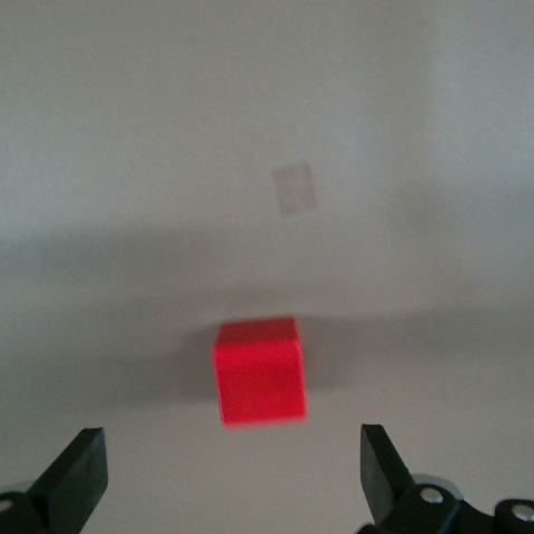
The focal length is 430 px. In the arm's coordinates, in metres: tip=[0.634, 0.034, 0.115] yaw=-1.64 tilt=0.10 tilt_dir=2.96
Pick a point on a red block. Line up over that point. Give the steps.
Red block: pixel (259, 369)
Where the gripper would land: (245, 358)
Error right in the image ~ 0.007 m
Error up in the image ~ -0.006 m
Image right, in the arm's axes = (cos(yaw), sin(yaw)) = (cos(-1.64), sin(-1.64)) = (-0.069, -0.998)
Image up, in the arm's axes = (-sin(yaw), cos(yaw)) = (0.998, -0.069)
Move = error right * image right + error up * image up = 0.007 * (-0.069, -0.998) + (-0.006) * (0.998, -0.069) = (-0.006, -0.007) m
Target = tip + move = (0.634, 0.034) + (-0.006, -0.007) = (0.628, 0.027) m
Length of the move = sqrt((-0.006)**2 + (-0.007)**2) = 0.009 m
Lined up to begin with (within 0.02 m)? 0.009 < 0.02, so yes
